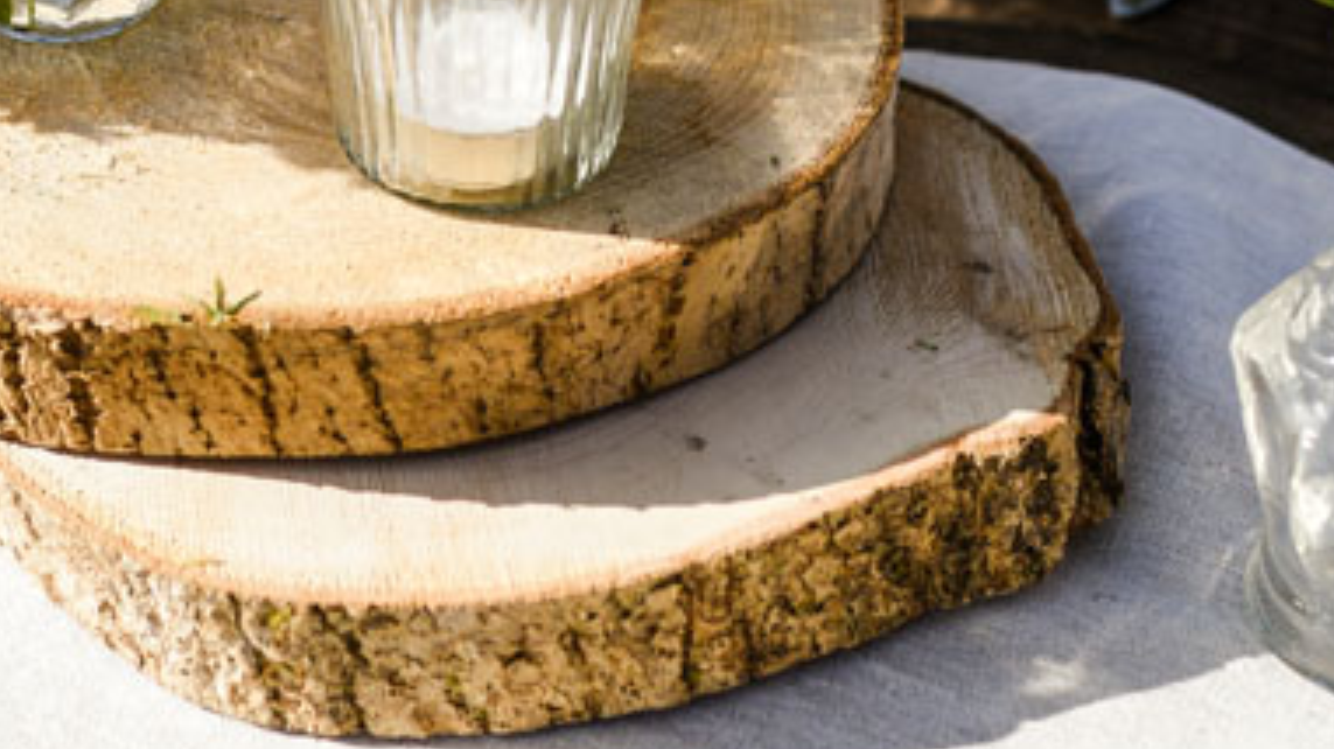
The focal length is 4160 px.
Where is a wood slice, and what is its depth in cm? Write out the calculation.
Location: (631, 502)
Edges: (106, 638), (1115, 365)
Span in the image = sqrt((1115 - 106)**2 + (638 - 365)**2) = 1045 px
Actual span ~ 17.6 cm
Depth = focal length * actual span / span in the image = 4160 * 17.6 / 1045 = 70.1 cm
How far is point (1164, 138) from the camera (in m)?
0.802
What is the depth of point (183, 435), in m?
0.710
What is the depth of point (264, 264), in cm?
70.8
